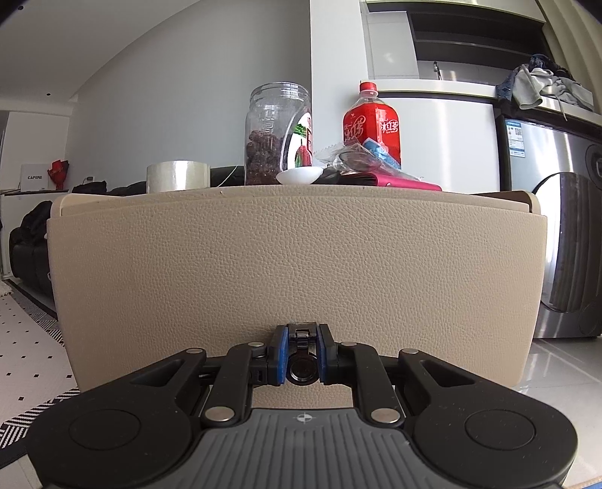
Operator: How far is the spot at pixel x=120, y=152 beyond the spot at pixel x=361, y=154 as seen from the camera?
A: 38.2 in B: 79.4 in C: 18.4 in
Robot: B
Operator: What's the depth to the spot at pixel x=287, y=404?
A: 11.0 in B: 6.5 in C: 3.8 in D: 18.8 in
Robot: B
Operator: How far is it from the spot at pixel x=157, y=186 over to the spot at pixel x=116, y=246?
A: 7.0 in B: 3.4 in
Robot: A
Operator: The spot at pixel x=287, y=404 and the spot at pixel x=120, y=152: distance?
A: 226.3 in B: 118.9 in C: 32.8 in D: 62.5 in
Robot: B
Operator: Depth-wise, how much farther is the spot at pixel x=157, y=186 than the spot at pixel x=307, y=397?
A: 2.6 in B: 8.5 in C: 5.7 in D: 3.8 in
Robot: C
